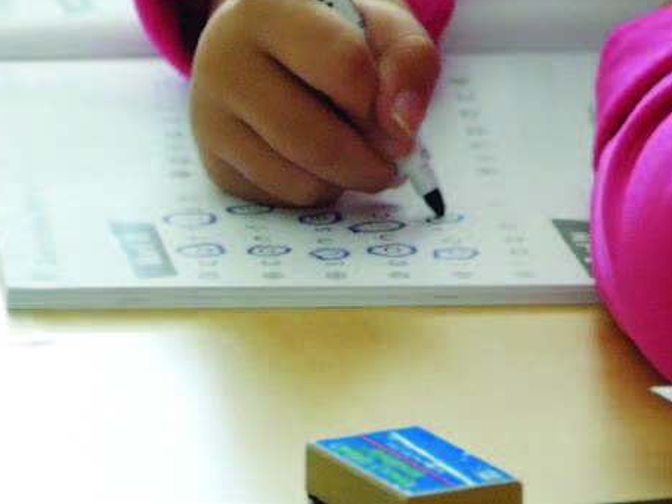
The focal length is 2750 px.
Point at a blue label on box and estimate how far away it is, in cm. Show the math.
Pixel: (414, 460)
Edges: (318, 442), (511, 478)
Apparent size = √((511 - 318)² + (478 - 442)²) = 196 px
Physical size ≈ 4.9 cm
Depth = focal length × physical size / apparent size = 2750 × 4.9 / 196 = 68.8 cm
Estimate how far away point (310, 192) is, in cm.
86.7
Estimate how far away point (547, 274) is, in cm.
82.1
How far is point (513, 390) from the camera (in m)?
0.75
